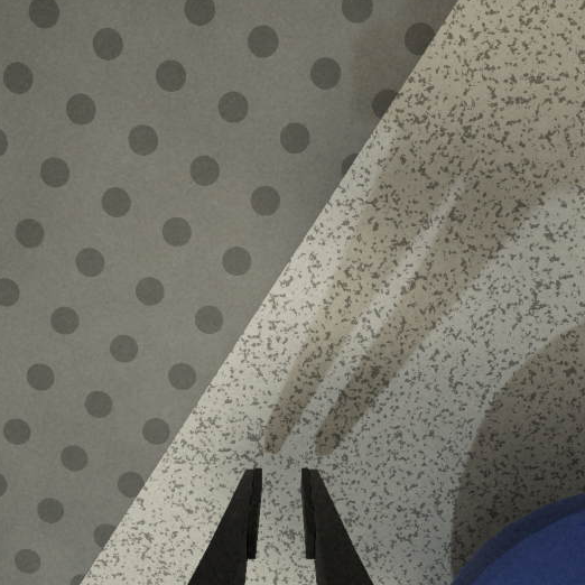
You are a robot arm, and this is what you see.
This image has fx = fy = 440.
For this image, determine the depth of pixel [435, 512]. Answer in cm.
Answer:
13.7
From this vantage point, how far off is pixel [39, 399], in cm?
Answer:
13.7
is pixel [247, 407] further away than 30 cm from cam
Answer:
no
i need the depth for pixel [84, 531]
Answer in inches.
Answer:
5.5
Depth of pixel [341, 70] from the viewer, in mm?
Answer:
126
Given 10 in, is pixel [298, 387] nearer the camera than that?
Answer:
yes
